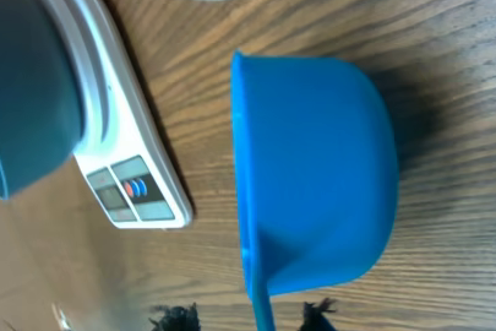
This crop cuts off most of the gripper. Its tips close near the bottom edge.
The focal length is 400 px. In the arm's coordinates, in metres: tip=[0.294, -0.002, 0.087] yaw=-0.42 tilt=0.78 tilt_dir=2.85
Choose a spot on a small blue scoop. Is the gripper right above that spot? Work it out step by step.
Small blue scoop: pixel (312, 134)
Going straight down, the gripper lands at: (429, 185)
Gap right in the picture ≈ -0.010 m
Gap up in the picture ≈ 0.037 m
Picture right, in the arm's axes = (cos(yaw), sin(yaw)) = (cos(-0.42), sin(-0.42)) = (0.913, -0.408)
Picture up, in the arm's axes = (-sin(yaw), cos(yaw)) = (0.408, 0.913)
Move = gap right * picture right + gap up * picture up = -0.010 * (0.913, -0.408) + 0.037 * (0.408, 0.913) = (0.006, 0.038) m
Goal = tip + move = (0.294, -0.002) + (0.006, 0.038) = (0.300, 0.036) m
Length of the move = sqrt(0.006^2 + 0.038^2) = 0.038 m
Lined up (within 0.02 m)? 0.038 >= 0.02, so no
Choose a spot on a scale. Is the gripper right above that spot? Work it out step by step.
Scale: pixel (119, 153)
Going straight down, the gripper lands at: (429, 185)
Gap right in the picture ≈ -0.225 m
Gap up in the picture ≈ -0.056 m, ignoring height (the point only appears above the landing spot because of the viewpoint)
Picture right, in the arm's axes = (cos(yaw), sin(yaw)) = (cos(-0.42), sin(-0.42)) = (0.913, -0.408)
Picture up, in the arm's axes = (-sin(yaw), cos(yaw)) = (0.408, 0.913)
Move = gap right * picture right + gap up * picture up = -0.225 * (0.913, -0.408) + (-0.056) * (0.408, 0.913) = (-0.228, 0.041) m
Goal = tip + move = (0.294, -0.002) + (-0.228, 0.041) = (0.066, 0.039) m
Length of the move = sqrt((-0.228)^2 + 0.041^2) = 0.232 m
Lined up (within 0.02 m)? 0.232 >= 0.02, so no
